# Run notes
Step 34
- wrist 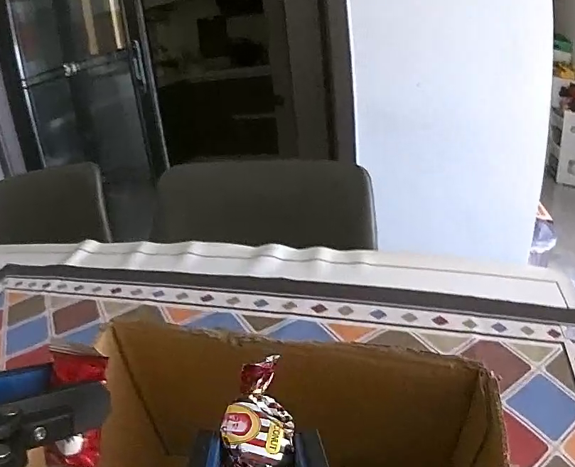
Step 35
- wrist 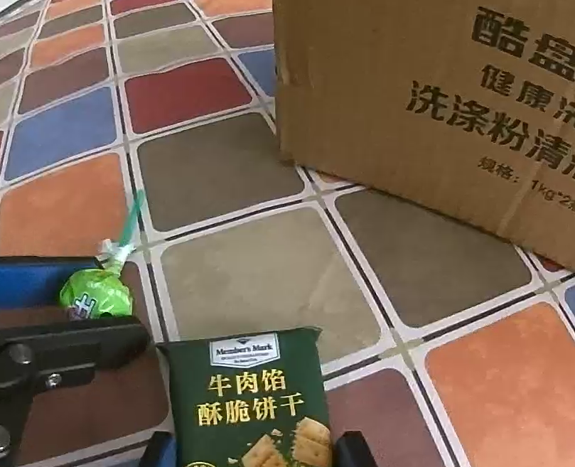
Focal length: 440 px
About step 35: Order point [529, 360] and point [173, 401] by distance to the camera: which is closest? Point [173, 401] sits closer.
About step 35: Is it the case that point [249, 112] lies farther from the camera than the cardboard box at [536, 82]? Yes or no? Yes
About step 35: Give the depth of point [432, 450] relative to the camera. Its depth is about 11.6 cm.
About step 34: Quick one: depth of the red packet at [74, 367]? About 15.0 cm from the camera.
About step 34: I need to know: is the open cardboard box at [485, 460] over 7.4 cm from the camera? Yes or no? Yes
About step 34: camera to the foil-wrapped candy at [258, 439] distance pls Somewhere near 10.6 cm.
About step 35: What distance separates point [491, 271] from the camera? 16.1 cm.
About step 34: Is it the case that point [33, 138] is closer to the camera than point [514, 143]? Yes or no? No
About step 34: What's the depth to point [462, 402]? 21.7 cm from the camera.
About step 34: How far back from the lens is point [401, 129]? Looks like 126.0 cm.
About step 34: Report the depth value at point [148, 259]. I'd estimate 65.8 cm.
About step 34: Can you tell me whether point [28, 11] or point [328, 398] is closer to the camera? Looks like point [328, 398].
